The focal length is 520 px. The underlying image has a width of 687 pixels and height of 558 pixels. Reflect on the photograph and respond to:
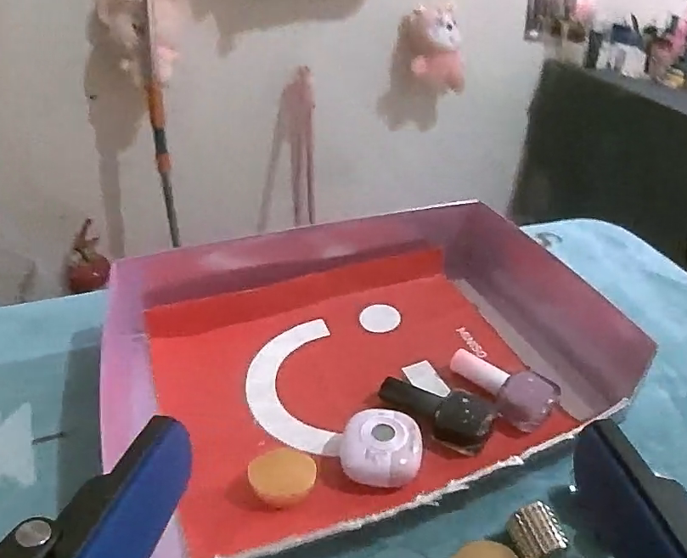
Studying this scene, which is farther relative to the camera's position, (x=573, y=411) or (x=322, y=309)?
(x=322, y=309)

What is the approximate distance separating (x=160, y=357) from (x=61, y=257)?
1.134 meters

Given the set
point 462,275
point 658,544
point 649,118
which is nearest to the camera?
point 658,544

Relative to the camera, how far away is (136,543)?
0.273 ft

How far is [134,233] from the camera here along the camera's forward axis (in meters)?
1.341

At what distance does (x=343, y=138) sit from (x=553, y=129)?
652 millimetres

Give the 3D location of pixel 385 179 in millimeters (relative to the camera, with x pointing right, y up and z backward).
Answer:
(123, 292, -1522)

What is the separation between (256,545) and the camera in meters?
0.245

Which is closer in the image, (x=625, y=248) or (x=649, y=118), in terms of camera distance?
(x=625, y=248)

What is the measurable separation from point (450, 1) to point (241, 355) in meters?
1.272

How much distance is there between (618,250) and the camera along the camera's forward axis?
518 mm

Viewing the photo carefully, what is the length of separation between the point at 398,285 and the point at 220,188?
1.022 metres

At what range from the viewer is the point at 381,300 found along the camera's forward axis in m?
0.429

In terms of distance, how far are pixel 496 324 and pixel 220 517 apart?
0.860ft

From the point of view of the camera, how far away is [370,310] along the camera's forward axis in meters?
0.420

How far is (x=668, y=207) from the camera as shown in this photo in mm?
1109

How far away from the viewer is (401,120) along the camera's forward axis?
143.3cm

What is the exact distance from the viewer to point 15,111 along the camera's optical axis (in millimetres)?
1060

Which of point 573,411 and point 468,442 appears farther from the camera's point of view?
point 573,411

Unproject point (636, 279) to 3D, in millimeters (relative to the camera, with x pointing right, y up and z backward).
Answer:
(293, -1, -469)

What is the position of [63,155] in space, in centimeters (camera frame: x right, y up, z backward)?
(-71.0, 30.8, -116.5)

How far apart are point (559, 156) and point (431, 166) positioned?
0.398m

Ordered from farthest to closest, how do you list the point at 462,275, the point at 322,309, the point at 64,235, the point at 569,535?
the point at 64,235, the point at 462,275, the point at 322,309, the point at 569,535
